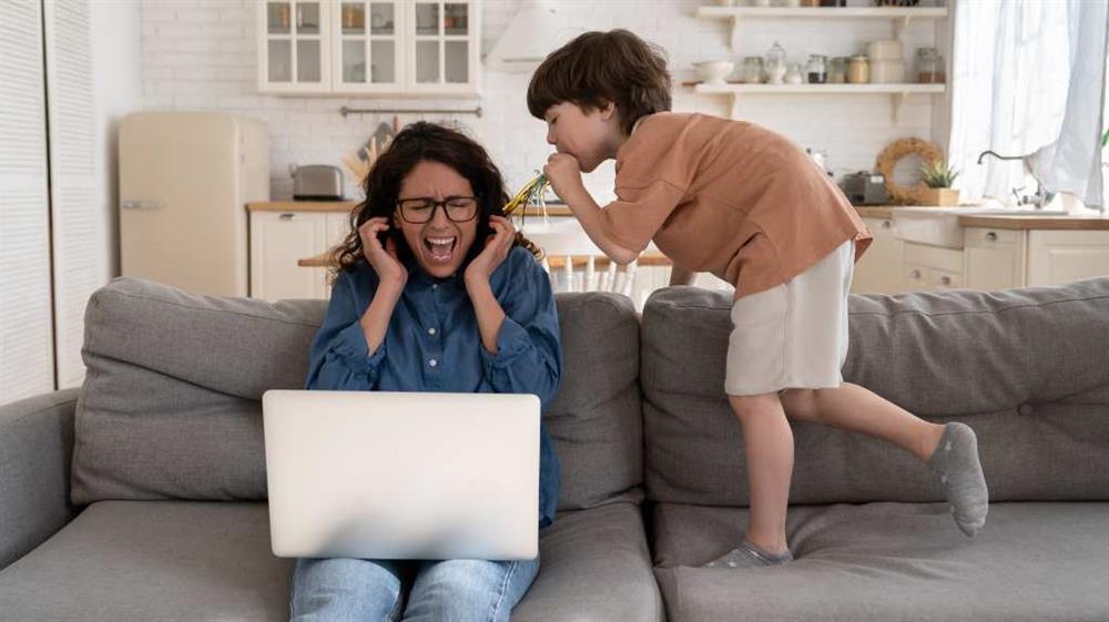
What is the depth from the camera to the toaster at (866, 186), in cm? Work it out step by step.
Edge pixels: (839, 186), (886, 186)
Physical span across the view ≈ 26.6 cm
Span in the image = 886 - 839 = 47 px
Focal length ≈ 1140 px
Depth = focal length × physical span / span in the image = 1140 × 26.6 / 47 = 645.2 cm
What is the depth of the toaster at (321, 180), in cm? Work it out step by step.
Edge pixels: (292, 182), (344, 182)
Physical span across the view ≈ 28.9 cm
Span in the image = 344 - 292 = 52 px
Depth = focal length × physical span / span in the image = 1140 × 28.9 / 52 = 633.6 cm
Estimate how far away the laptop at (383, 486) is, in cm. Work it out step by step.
Edge pixels: (266, 473), (540, 477)
Physical span across the view ≈ 36.2 cm
Span in the image = √((540 - 266)² + (477 - 473)²) = 274 px
Depth = focal length × physical span / span in the image = 1140 × 36.2 / 274 = 150.6 cm
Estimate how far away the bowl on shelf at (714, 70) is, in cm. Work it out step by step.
Edge pixels: (693, 69), (734, 69)
Physical span across the view ≈ 23.2 cm
Span in the image = 734 - 693 = 41 px
Depth = focal length × physical span / span in the image = 1140 × 23.2 / 41 = 645.1 cm
